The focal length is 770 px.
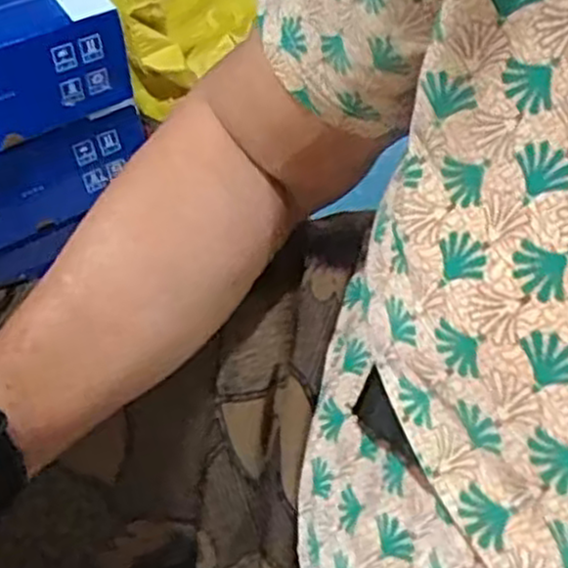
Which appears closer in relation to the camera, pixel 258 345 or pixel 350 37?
pixel 350 37

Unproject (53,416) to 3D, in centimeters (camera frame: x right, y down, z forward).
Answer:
(-9.7, 5.5, 32.5)

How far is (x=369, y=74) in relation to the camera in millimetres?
290

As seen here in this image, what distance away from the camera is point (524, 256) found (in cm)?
24.4

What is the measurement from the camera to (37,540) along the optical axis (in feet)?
1.301

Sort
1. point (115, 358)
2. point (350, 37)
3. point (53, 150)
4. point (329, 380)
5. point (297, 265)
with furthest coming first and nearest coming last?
point (53, 150) → point (297, 265) → point (329, 380) → point (115, 358) → point (350, 37)

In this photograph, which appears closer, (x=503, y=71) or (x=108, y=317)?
(x=503, y=71)

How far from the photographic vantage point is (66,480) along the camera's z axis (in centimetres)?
38.9

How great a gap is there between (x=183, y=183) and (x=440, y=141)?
156 mm

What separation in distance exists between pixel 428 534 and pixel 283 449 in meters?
0.112

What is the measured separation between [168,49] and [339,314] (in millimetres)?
911

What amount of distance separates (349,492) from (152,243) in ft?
0.463

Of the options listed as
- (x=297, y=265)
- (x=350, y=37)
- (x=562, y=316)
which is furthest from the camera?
(x=297, y=265)

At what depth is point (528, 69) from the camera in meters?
0.239

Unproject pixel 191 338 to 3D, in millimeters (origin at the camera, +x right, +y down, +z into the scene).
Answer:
(-46, 26, 378)

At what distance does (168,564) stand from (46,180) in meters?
0.540

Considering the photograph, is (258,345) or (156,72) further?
(156,72)

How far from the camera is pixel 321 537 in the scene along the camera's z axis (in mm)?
362

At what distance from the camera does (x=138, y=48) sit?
3.862ft

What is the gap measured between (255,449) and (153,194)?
0.142 m

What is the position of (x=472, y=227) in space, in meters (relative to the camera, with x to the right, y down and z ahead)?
(0.061, -0.019, 0.258)

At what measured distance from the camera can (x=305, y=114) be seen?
33.9cm

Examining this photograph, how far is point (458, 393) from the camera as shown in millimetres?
266
